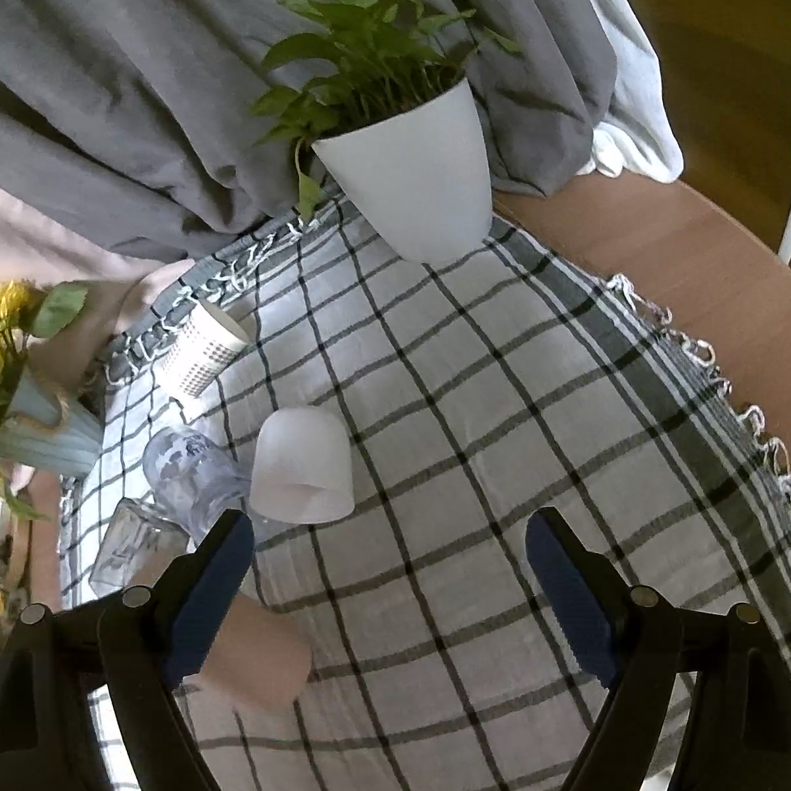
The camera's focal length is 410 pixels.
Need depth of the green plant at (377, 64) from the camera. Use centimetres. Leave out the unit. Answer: 22.6
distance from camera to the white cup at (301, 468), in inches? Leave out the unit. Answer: 9.2
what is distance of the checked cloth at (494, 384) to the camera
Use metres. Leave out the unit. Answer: 0.277
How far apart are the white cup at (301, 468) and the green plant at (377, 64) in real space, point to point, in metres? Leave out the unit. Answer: 0.298
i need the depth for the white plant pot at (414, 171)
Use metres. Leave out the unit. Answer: 0.266
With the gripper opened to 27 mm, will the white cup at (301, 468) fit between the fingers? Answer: No.
